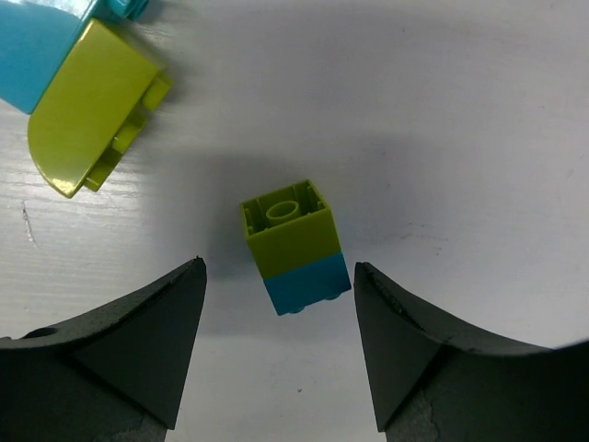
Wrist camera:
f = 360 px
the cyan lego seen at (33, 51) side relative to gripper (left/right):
left
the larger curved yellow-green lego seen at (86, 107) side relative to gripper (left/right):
left
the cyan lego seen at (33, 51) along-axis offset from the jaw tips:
8 mm
